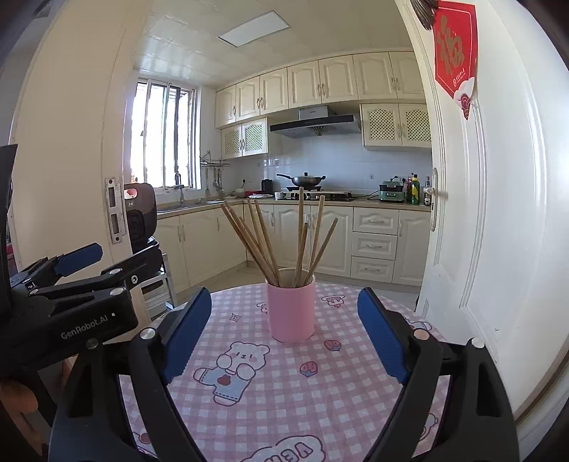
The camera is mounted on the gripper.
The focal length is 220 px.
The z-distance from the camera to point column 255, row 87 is 2.1 meters.
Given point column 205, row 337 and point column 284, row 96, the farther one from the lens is point column 284, row 96.
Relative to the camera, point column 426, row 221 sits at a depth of 1.5 meters.
